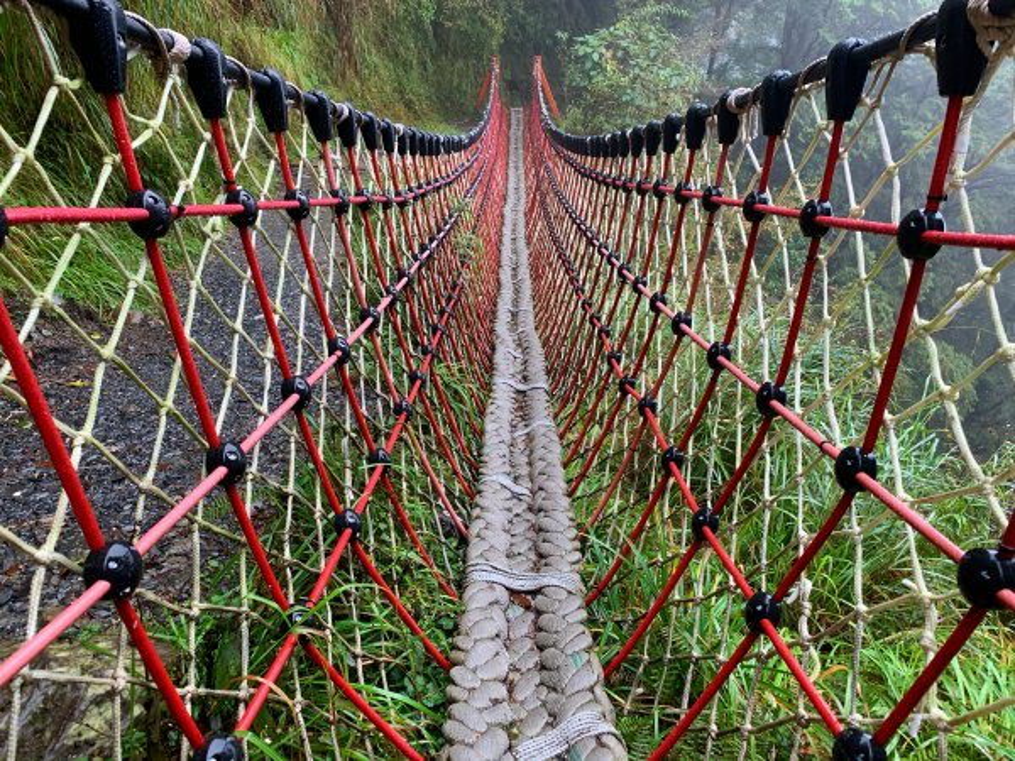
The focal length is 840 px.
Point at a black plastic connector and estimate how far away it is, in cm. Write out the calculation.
Location: (844, 80)
Endpoints: (839, 120), (851, 38)
Apparent size = sqrt((851 - 839)**2 + (120 - 38)**2) = 83 px
Actual size ~ 10.8 cm
Depth = focal length * actual size / apparent size = 840 * 10.8 / 83 = 109.3 cm
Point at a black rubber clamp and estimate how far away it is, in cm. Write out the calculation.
Location: (208, 78)
Endpoints: (202, 38), (213, 117)
Apparent size = sqrt((213 - 202)**2 + (117 - 38)**2) = 80 px
Actual size ~ 10.2 cm
Depth = focal length * actual size / apparent size = 840 * 10.2 / 80 = 107.1 cm
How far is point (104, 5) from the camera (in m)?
0.811
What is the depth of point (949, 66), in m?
0.852
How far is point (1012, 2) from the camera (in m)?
0.772
